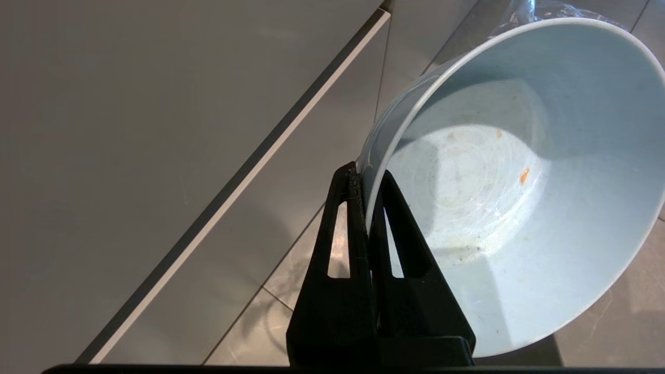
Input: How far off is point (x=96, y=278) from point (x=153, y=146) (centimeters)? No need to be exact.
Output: I'd say 10 centimeters.
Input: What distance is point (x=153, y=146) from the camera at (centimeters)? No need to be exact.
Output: Roughly 20 centimeters.
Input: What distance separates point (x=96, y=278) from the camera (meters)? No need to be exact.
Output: The depth is 0.22 meters.
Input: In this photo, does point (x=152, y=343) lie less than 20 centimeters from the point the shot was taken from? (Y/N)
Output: N
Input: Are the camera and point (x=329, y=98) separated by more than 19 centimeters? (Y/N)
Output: Y
